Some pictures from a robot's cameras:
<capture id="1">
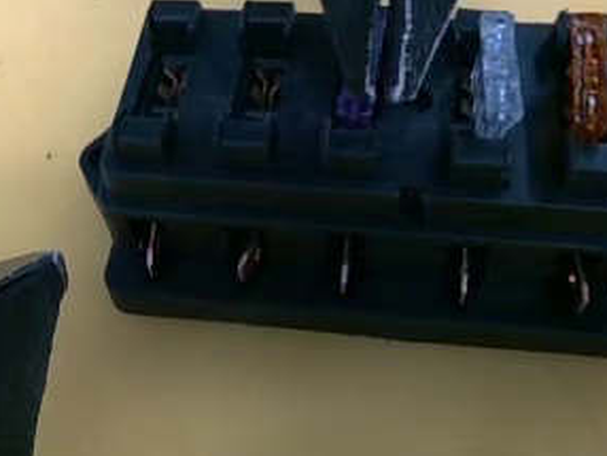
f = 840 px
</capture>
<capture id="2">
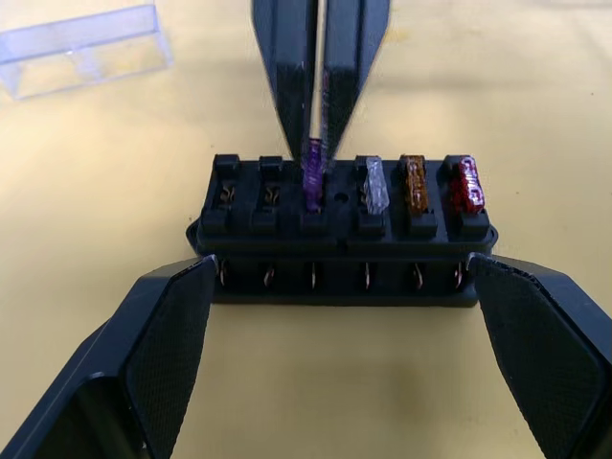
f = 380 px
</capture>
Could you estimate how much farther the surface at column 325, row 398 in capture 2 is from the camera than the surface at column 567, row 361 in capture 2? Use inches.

Around 2.0 inches

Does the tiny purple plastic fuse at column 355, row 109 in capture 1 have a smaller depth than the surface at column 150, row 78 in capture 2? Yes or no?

Yes

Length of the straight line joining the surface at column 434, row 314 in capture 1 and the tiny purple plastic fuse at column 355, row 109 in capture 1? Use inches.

Around 1.3 inches

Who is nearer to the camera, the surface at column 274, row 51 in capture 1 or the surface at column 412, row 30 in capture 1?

The surface at column 412, row 30 in capture 1

